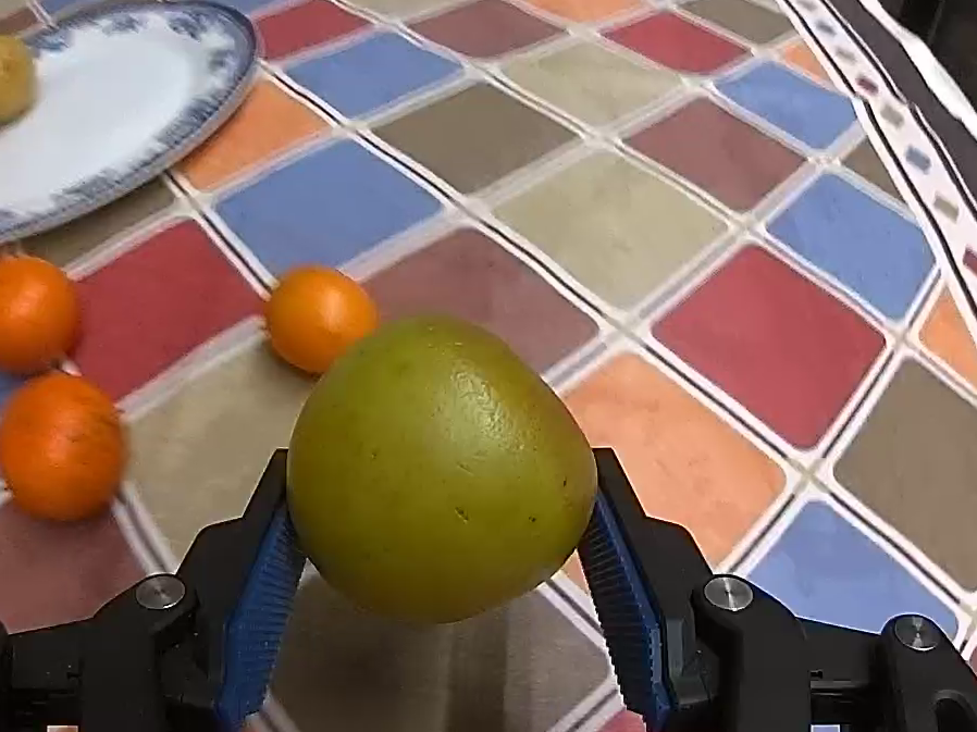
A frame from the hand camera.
- need width of the big green fruit
- About 46 mm across.
- Does the checkered cloth or the big green fruit sit farther from the camera?
- The checkered cloth.
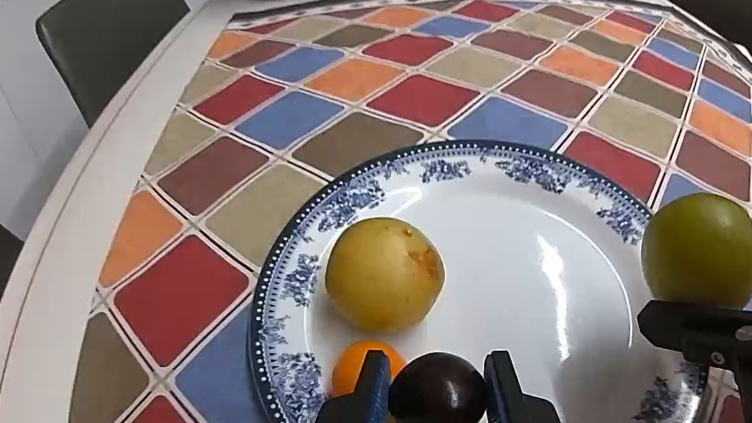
- need width of the yellow pear
- About 46 mm across.
- Does the dark plum or the yellow pear sit farther from the camera?
- The yellow pear.
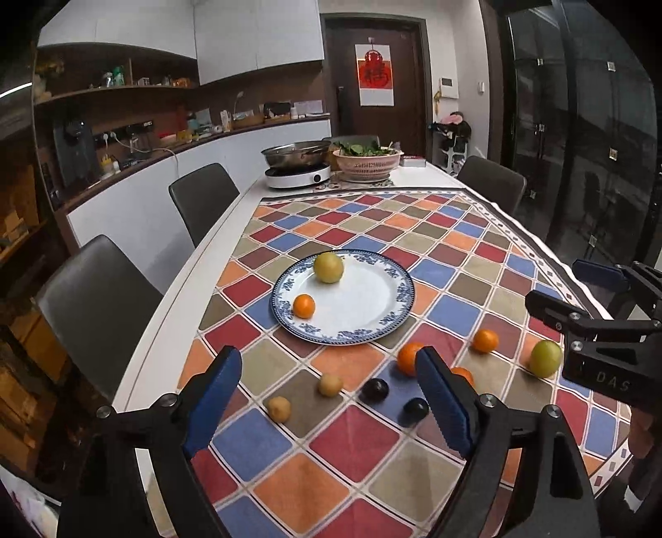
- need width of the pear
- About 49 mm across.
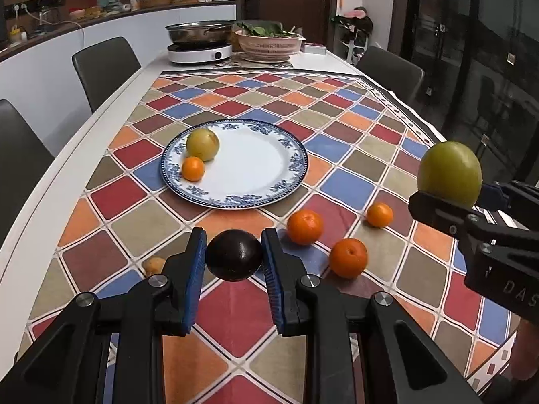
- need width of the dark plum
- About 25 mm across.
